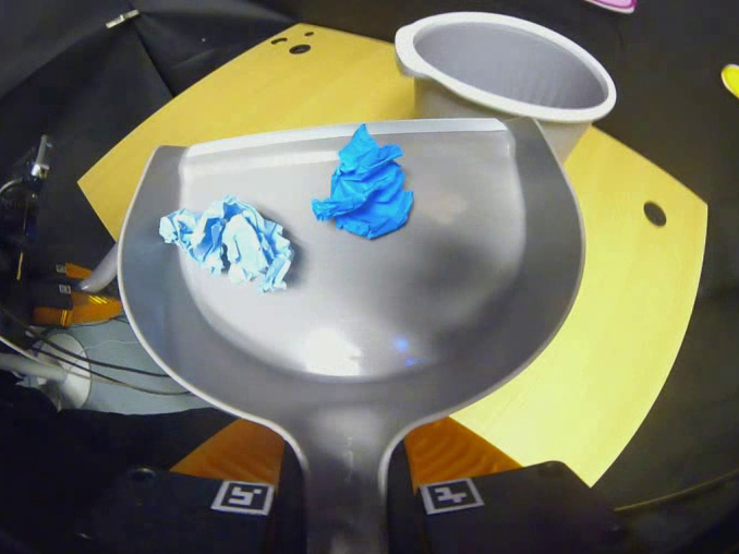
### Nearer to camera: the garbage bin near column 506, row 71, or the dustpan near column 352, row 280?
The nearer one is the dustpan.

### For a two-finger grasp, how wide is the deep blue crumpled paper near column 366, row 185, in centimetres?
4.3 centimetres, roughly.

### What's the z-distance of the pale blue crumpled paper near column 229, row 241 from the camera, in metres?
Somewhere near 0.167 metres.

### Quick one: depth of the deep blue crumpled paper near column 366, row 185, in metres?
Depth: 0.166 metres.

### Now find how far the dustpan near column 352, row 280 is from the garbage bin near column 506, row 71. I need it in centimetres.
35.0 centimetres

